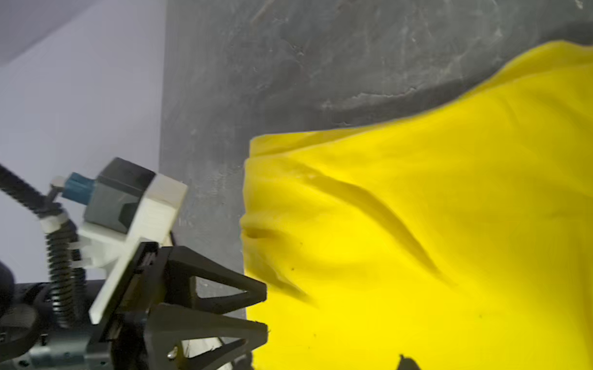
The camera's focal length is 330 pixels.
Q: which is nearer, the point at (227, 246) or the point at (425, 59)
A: the point at (425, 59)
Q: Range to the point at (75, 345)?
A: 0.208 m
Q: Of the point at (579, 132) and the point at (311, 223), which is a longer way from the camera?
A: the point at (311, 223)
